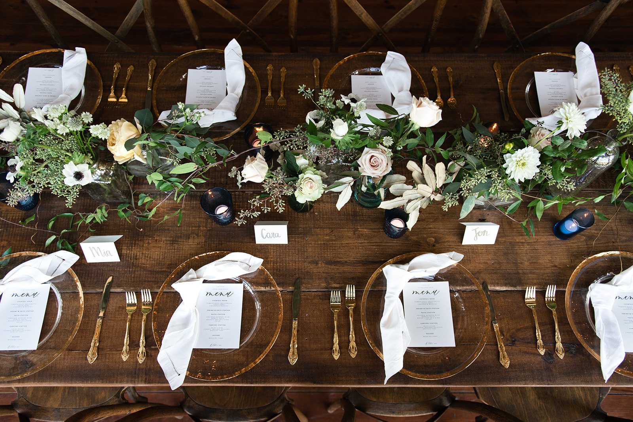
**Question:** Is distance camera to the gold-rimmed glass charger plate near (251, 328) smaller than 0.5 m? Reply YES or NO.
**Answer:** NO

**Question:** Guess how far the knotted white napkin near (189, 313) is from the lens. Measure in m.
**Answer:** about 1.17 m

**Question:** If you measured straight from pixel (269, 286) to the gold-rimmed glass charger plate near (251, 328) with a ruler, what would you get? Measure in m.
**Answer:** about 0.12 m

**Question:** Which one's further back, pixel (121, 100) or pixel (407, 301)?
**Answer:** pixel (121, 100)

**Question:** Estimate the distance between the camera and the gold dinner knife near (99, 321). Measure in m.
**Answer:** about 1.19 m

**Question:** depth of the gold dinner fork near (145, 311)
Measure in m.
**Answer:** about 1.21 m

**Question:** Tell me the distance between the camera and pixel (62, 90). Measure in m.
**Answer:** about 1.36 m

